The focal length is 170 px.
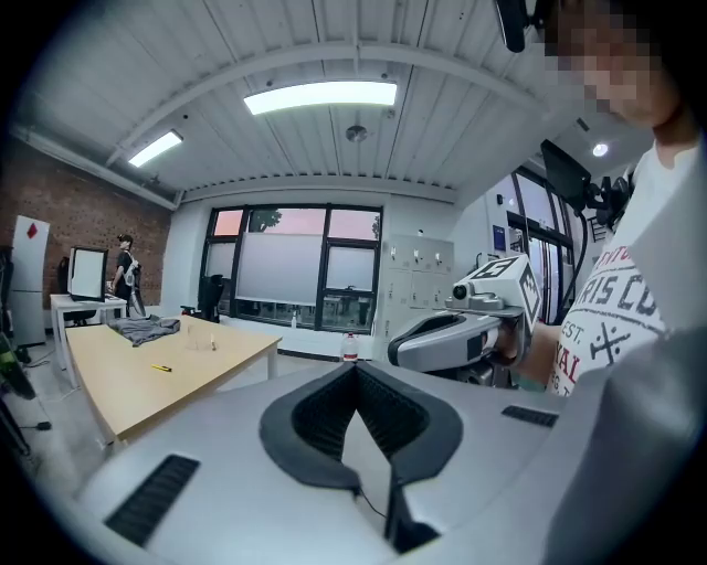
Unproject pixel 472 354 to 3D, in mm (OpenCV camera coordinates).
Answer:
(101, 63, 118)

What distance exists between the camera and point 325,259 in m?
2.781

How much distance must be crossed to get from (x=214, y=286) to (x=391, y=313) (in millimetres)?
2636

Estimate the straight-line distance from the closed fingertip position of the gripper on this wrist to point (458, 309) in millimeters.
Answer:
133

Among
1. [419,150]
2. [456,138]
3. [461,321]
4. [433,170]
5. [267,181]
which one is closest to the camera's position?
[461,321]

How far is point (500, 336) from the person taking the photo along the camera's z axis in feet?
0.425

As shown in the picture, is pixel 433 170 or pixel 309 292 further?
pixel 309 292

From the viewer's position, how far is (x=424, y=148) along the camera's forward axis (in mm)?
1667

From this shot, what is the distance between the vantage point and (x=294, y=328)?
2636 millimetres

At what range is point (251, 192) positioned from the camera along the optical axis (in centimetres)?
253.5

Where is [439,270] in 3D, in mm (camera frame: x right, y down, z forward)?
(1084, -132, 1991)

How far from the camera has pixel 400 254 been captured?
1.989 m

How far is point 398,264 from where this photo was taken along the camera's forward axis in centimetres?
198.2

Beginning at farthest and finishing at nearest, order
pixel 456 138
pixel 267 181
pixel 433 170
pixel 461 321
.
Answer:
pixel 267 181 → pixel 433 170 → pixel 456 138 → pixel 461 321

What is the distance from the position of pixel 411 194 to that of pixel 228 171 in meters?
3.126

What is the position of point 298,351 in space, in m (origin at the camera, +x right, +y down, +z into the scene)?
(-0.865, 1.108, 2.442)

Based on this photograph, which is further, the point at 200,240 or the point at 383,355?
the point at 200,240

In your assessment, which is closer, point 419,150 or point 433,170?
point 419,150

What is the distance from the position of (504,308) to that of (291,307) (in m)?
2.970

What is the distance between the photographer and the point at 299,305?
109.11 inches

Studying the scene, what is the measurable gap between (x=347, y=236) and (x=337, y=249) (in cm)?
29.2

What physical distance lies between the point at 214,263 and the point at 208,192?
1.451m

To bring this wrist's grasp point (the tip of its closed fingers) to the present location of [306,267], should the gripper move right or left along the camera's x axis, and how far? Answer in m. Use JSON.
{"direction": "left", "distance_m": 0.817}

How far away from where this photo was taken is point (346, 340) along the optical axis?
2.251 metres

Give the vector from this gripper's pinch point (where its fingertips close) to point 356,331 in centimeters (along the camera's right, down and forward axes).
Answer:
(3.2, 80.2, 264.7)

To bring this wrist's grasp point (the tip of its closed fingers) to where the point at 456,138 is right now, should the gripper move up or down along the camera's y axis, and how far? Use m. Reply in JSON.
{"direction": "up", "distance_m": 1.697}

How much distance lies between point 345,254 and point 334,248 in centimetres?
21.4
